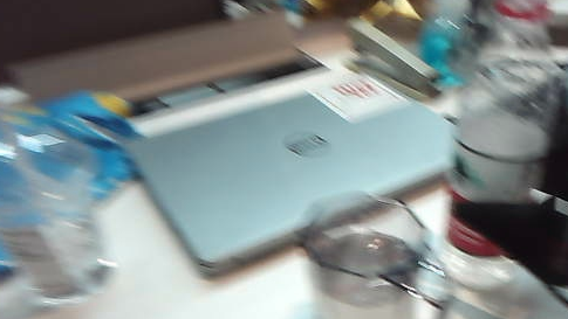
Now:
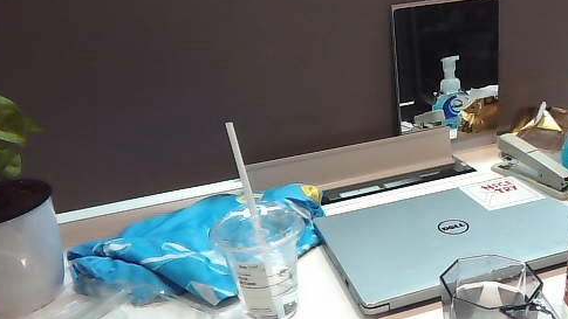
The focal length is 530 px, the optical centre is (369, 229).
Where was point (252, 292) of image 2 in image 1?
[33, 268]
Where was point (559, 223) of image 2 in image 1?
[429, 136]
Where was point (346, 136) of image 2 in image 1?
[154, 23]
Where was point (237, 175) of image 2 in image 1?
[3, 83]
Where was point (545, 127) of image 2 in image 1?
[399, 12]
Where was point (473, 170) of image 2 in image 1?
[320, 65]
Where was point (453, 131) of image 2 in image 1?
[292, 14]
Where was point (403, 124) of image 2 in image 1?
[227, 3]
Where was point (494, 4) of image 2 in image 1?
out of view
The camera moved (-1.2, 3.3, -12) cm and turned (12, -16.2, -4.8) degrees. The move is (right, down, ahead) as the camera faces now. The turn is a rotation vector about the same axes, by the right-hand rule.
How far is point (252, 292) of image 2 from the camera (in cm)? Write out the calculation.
Match in image 1: (33, 268)
Lens distortion: small
Without the rotation = (33, 268) rotated by (-12, 16.2, 4.8) degrees = (203, 351)
Disparity in y = 351 - 292 = 59 px
Pixels from centre = 351 - 229 = 122 px
Depth = (focal length * move down - pixels from centre * move ahead) / disparity = (530 * 3.3 - 122 * (-12)) / 59 = (1749 - (-1464)) / 59 = 3213 / 59 = 54.5 cm
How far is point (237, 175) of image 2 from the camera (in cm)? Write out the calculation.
Match in image 1: (3, 83)
Lens distortion: small
Without the rotation = (3, 83) rotated by (-12, 16.2, 4.8) degrees = (208, 190)
Disparity in x = 208 - 237 = -29 px
Pixels from centre = 208 - 369 = -161 px
Depth = (focal length * move right - pixels from centre * move ahead) / disparity = (530 * (-1.2) - (-161) * (-12)) / (-29) = (-636 - 1932) / (-29) = -2568 / (-29) = 88.6 cm
